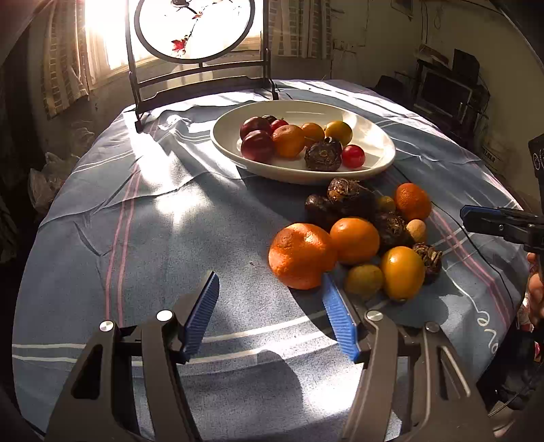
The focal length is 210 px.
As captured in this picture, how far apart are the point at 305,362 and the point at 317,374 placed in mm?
11

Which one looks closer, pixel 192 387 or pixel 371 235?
pixel 192 387

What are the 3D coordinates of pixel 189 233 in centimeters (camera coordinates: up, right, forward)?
(-0.9, -7.2, 17.7)

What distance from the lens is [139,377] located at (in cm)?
9.0

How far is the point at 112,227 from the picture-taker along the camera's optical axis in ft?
0.588

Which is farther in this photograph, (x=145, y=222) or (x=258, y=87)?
(x=258, y=87)

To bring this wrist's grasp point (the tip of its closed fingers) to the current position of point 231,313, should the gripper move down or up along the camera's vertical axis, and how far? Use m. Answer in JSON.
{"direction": "down", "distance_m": 0.026}

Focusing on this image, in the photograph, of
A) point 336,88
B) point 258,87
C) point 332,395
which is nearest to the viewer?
point 332,395

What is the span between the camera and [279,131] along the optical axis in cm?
23.3

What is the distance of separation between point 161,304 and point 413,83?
1.884 m

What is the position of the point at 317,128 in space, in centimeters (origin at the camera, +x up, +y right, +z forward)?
(12.4, 6.2, 25.0)

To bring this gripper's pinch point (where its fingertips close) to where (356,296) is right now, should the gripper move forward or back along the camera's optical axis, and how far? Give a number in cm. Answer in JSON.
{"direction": "back", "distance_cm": 4.2}

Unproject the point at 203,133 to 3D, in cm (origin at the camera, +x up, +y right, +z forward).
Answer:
(15.8, -11.6, 33.0)

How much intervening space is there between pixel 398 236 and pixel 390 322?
0.346ft

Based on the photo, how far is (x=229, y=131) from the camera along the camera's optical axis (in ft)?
0.921

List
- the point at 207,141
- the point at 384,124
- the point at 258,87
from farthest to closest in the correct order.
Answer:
1. the point at 258,87
2. the point at 384,124
3. the point at 207,141

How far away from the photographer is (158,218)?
19.0 cm

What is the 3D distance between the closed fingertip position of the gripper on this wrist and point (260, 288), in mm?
18

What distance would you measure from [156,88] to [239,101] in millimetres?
812

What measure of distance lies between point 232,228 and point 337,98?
559 mm

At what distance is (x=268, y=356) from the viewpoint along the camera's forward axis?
0.109 m

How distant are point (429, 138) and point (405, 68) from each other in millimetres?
1424

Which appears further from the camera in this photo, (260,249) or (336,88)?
(336,88)

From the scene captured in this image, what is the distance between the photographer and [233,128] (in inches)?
11.46

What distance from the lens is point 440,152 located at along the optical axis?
31.9cm

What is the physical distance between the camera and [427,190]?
0.225 meters

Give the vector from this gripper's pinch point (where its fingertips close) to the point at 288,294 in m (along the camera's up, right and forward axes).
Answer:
(-0.015, 0.013, 0.010)
